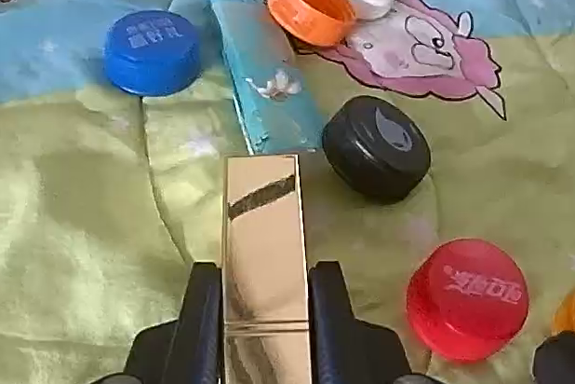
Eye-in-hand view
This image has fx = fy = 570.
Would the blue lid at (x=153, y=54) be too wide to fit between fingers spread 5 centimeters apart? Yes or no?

no

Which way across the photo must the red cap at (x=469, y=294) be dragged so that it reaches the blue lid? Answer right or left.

left

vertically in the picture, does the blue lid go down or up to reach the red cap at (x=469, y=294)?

down

